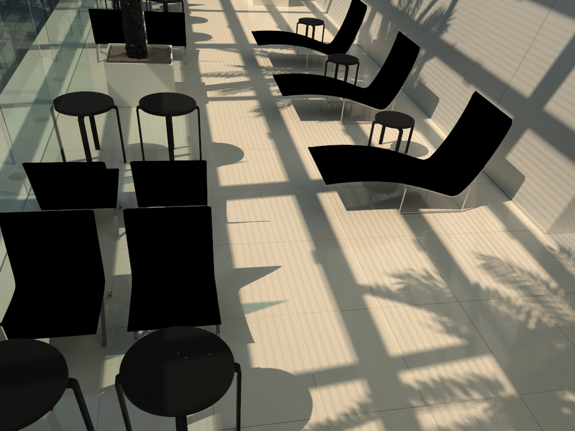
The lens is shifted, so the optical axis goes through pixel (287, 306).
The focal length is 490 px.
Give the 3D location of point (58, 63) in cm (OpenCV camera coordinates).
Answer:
(-339, -360, 726)

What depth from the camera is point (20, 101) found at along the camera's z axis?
4.93 meters

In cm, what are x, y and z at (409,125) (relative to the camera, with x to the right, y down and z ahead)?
(166, -247, 668)

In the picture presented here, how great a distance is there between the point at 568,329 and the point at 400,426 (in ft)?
7.05

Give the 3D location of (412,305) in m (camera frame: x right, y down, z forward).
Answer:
(1.20, -0.01, 4.71)

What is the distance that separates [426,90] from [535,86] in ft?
8.59

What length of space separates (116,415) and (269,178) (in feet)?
12.6

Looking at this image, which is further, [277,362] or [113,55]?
[113,55]

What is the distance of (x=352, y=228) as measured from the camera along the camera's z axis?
18.4 feet

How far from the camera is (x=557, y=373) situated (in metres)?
4.20

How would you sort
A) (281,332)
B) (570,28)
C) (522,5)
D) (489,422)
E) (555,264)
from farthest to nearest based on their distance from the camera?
1. (522,5)
2. (570,28)
3. (555,264)
4. (281,332)
5. (489,422)

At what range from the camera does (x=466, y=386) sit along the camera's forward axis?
4009 mm

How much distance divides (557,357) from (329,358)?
6.71ft

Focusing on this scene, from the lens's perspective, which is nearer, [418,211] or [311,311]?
[311,311]

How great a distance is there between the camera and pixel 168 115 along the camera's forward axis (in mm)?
5729

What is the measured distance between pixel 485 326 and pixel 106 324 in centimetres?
342

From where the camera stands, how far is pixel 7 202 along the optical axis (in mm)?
4939

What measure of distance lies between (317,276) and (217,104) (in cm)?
457

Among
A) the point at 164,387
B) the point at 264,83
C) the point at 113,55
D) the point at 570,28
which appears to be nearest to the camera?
the point at 164,387

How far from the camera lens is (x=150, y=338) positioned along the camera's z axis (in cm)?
310

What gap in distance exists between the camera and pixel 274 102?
8.28m

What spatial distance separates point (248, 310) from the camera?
14.7 ft

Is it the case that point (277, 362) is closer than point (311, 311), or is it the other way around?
point (277, 362)
